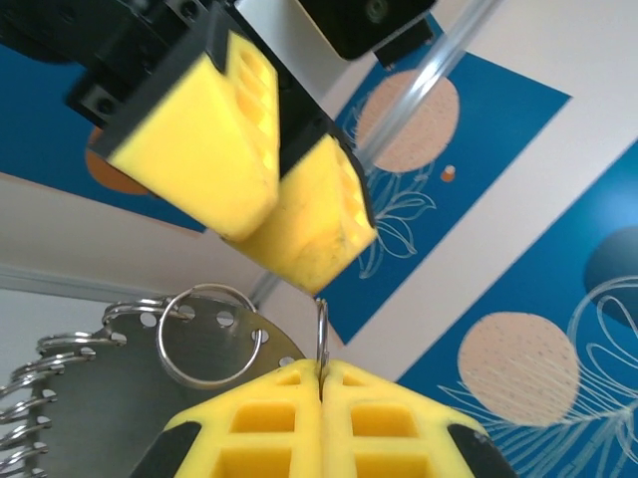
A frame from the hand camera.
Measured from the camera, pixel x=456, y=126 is 0.780 meters away.
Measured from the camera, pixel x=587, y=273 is 0.577 meters away.
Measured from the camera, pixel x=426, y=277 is 0.742 meters away.
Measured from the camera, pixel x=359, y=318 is 0.817 meters away.
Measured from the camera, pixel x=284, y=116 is 0.154 meters away.
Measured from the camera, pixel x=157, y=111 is 0.087 meters away.
